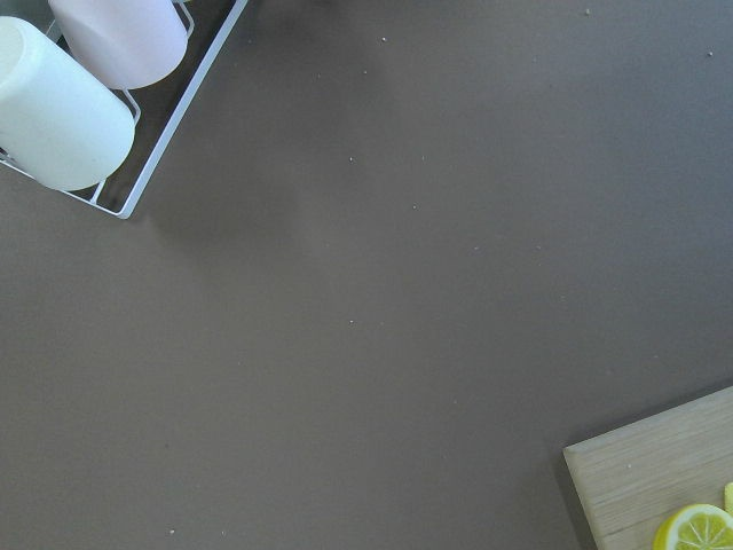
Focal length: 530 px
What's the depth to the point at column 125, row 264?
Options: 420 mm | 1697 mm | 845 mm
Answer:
420 mm
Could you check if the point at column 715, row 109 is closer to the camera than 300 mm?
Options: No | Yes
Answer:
No
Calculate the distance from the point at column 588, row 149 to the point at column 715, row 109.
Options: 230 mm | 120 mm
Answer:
120 mm
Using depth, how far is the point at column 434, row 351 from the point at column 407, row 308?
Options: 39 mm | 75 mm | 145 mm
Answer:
39 mm
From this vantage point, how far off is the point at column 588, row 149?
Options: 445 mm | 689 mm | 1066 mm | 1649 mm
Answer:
445 mm
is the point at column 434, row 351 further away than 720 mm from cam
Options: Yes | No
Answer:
No
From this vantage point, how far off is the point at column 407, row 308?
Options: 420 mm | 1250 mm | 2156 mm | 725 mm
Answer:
420 mm
